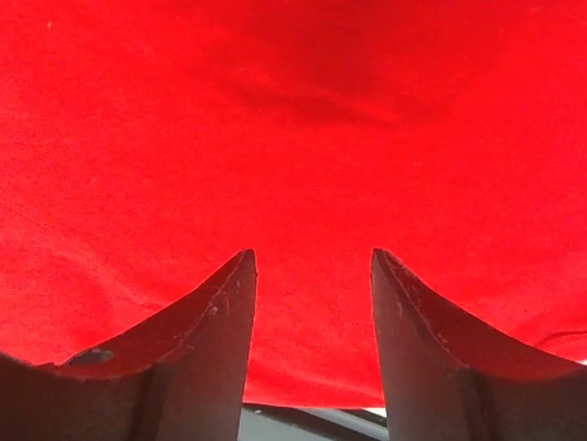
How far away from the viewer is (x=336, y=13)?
0.133 metres

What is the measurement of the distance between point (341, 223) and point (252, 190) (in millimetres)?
35

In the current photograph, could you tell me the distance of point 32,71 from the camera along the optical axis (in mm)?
151

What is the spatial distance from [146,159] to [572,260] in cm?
16.3

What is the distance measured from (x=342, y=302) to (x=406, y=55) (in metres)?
0.113

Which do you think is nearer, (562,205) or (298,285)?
(562,205)

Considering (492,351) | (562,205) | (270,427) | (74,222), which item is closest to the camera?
(492,351)

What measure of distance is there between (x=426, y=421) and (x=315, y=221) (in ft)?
0.358

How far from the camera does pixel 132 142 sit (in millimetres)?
167

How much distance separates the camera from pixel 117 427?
0.180 ft

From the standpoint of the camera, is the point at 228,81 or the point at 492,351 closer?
the point at 492,351

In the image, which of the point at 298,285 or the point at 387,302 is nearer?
the point at 387,302

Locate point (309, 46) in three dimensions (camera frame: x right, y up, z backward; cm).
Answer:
(0.5, 5.0, -14.0)

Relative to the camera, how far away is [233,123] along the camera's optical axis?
0.523 ft

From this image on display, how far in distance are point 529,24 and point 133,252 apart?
0.162m

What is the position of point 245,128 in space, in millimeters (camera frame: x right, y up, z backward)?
(-15, 30, -160)

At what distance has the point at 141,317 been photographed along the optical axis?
230mm

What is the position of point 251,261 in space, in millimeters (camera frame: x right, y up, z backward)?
(-12, -12, -143)

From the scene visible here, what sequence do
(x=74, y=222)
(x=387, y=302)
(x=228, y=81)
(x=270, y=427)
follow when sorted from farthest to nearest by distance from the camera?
(x=270, y=427) → (x=74, y=222) → (x=228, y=81) → (x=387, y=302)

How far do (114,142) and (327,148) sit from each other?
71mm

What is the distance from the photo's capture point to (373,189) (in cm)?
17.3

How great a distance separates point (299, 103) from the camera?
15.2 centimetres

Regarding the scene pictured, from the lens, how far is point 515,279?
195 mm
